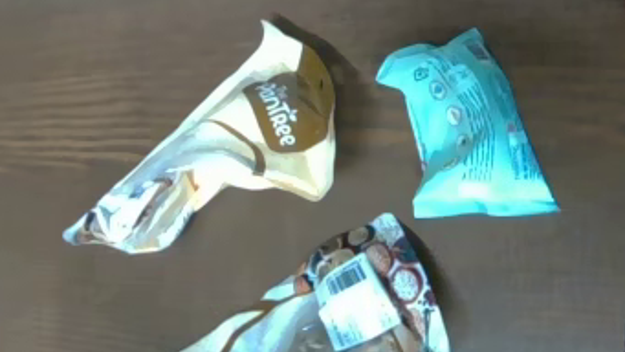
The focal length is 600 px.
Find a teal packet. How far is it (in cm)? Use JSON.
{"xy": [481, 169], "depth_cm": 33.5}
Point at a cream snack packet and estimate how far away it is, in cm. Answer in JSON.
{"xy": [253, 142], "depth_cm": 37.8}
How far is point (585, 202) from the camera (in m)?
0.35
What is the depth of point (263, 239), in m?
0.41
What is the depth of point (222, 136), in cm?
38.3
